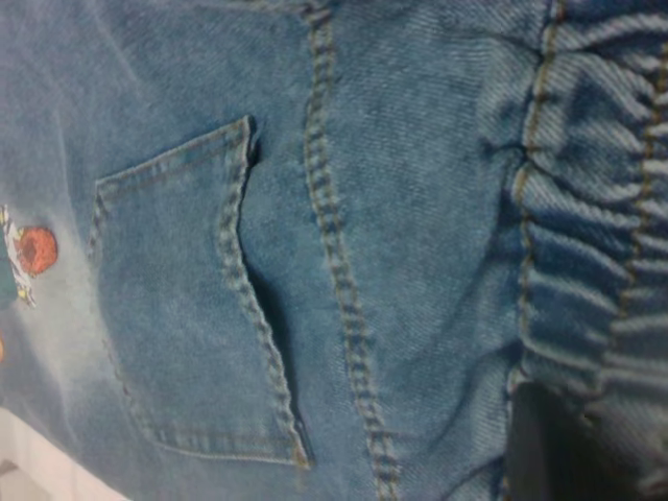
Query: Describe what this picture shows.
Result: It shows a close-up of a blue denim garment turned sideways, with a patch pocket, a gathered waistband and part of a colourful printed design at the left edge.
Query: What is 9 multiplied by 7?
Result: 63
Query: Need the closer of the surface at (x=522, y=467) and the surface at (x=324, y=220) to the camera.
Result: surface at (x=522, y=467)
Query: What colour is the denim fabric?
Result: Blue
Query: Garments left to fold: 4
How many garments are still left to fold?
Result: 4 garments
